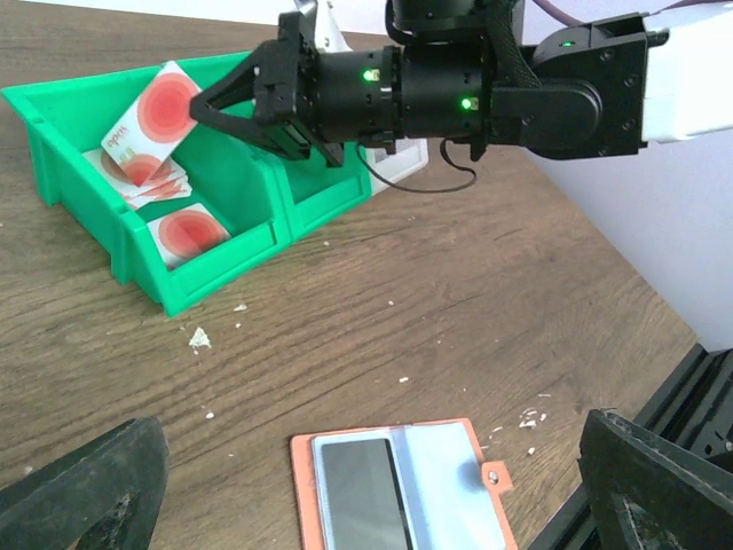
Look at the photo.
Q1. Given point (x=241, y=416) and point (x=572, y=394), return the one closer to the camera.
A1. Point (x=241, y=416) is in front.

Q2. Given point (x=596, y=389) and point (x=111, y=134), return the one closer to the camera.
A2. Point (x=111, y=134) is in front.

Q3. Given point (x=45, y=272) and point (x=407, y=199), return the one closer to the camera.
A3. Point (x=45, y=272) is in front.

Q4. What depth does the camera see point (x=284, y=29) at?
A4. Roughly 0.258 m from the viewpoint.

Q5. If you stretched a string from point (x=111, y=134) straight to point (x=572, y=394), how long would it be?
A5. Best guess: 0.478 m.

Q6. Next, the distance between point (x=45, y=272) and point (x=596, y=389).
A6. The distance is about 0.513 m.

